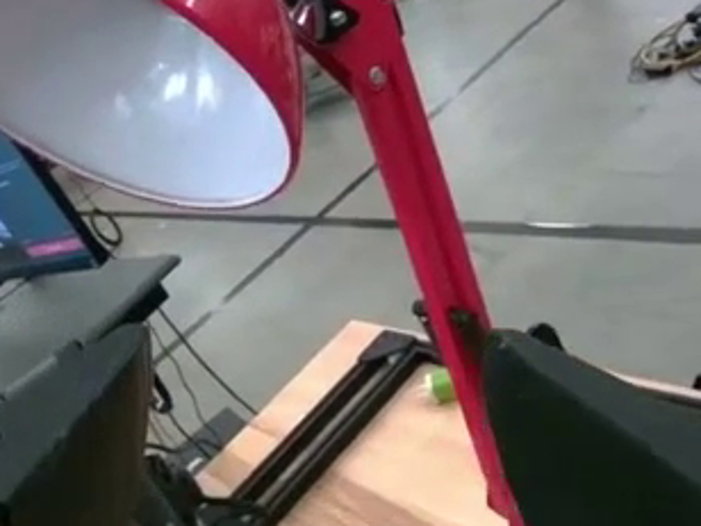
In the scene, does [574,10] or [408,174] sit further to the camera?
[574,10]

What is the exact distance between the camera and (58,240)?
40.81 inches

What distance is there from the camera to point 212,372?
123.64 inches

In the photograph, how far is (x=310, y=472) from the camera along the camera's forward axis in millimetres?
882

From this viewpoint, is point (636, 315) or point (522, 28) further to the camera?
point (522, 28)

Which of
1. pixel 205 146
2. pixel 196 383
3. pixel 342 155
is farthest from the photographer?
pixel 342 155

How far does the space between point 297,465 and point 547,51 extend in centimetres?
416.9

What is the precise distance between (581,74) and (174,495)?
381.1 centimetres

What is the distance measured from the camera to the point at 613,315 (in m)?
2.397

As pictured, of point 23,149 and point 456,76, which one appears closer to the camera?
point 23,149

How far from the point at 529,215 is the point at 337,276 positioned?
0.869 m

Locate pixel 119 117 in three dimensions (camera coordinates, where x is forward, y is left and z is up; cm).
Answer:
(23.7, 7.7, 4.9)

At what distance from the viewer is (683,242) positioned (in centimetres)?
255.2

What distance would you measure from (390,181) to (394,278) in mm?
2860

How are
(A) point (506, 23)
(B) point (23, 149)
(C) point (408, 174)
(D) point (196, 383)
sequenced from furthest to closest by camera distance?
(A) point (506, 23), (D) point (196, 383), (B) point (23, 149), (C) point (408, 174)

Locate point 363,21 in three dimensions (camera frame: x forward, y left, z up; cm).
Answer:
(27.2, -0.4, 8.9)

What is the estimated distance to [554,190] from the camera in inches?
126.06

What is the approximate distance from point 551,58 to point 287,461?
13.093ft

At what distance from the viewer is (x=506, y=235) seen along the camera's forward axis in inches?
120.47

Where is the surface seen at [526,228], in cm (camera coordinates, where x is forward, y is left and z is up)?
(303.9, -68.4, 13.9)

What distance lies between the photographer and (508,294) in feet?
8.934

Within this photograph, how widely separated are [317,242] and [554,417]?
370.7 centimetres

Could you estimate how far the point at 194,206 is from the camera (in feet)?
0.827
